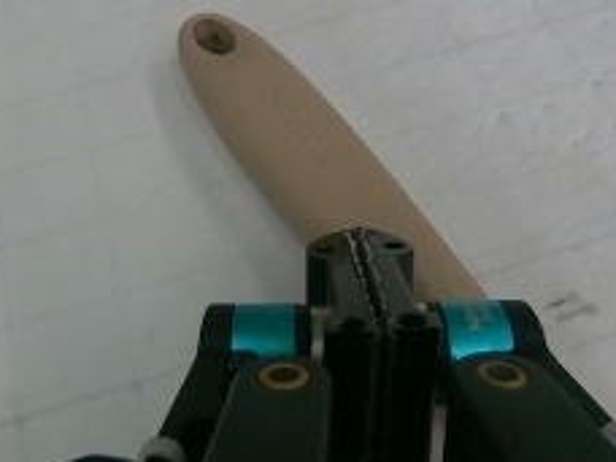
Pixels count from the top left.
camera to the handle located at 290,125 distance pls
Write 'missing' for anything that's not in the picture. The photo places the handle located at 290,125 at a depth of 5 inches.
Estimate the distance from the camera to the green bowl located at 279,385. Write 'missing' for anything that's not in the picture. missing
How far is the point at 293,128 away from the point at 276,401? The distance of the point at 293,128 from the point at 276,401 is about 3 inches.
Say how far the point at 417,276 is from the point at 114,260. The direct distance between the point at 417,276 and the point at 114,260 works out to 3 inches.
